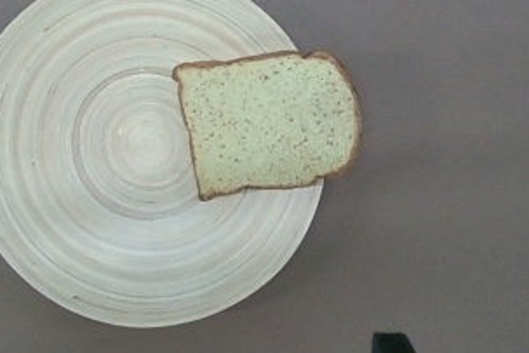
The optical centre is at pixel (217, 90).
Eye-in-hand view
(1) If the camera's axes are x right, y down, z forward, what are the coordinates of the bread relative to the camera, in cm?
Solution: (4.3, 2.2, 53.5)
